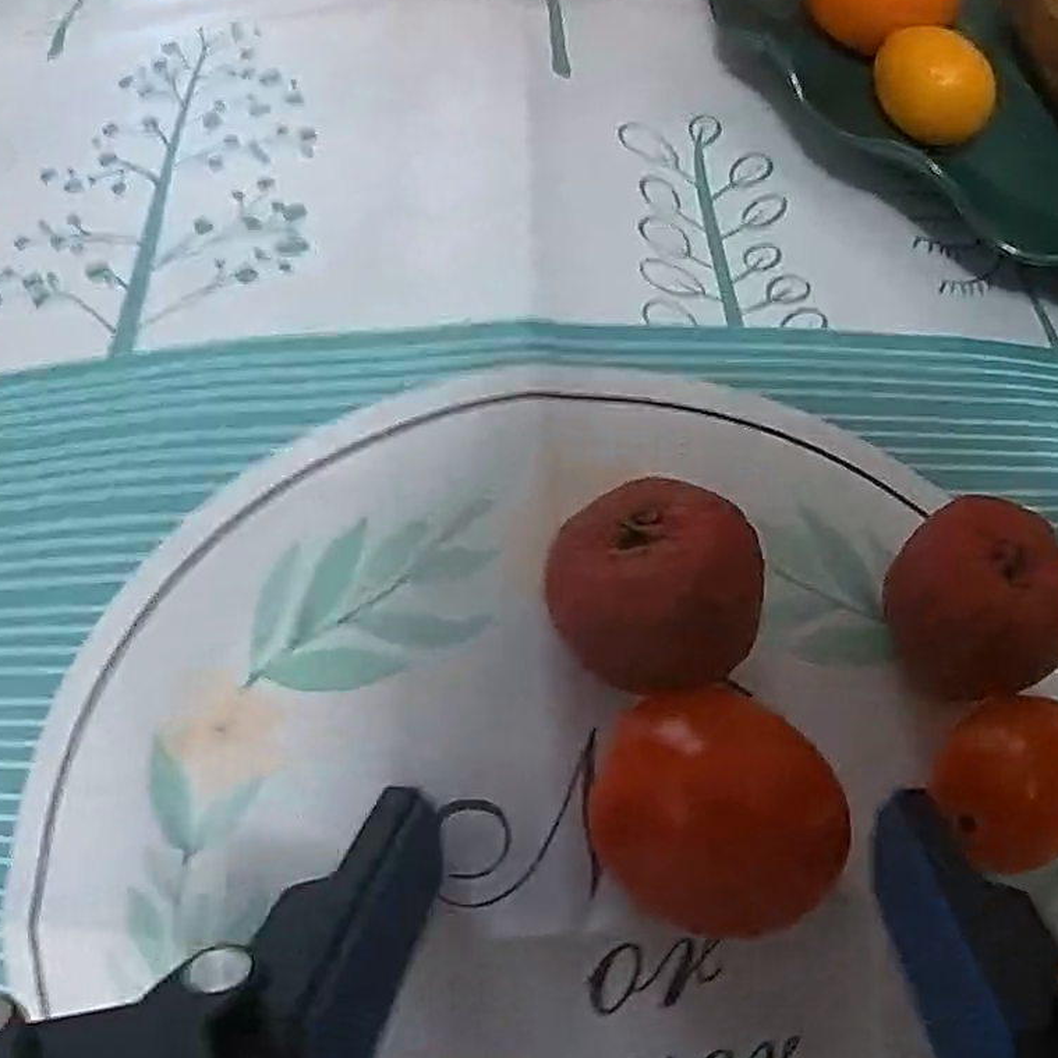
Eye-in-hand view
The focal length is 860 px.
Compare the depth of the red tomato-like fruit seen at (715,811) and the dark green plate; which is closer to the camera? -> The red tomato-like fruit
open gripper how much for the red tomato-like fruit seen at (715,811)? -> 3.6 cm
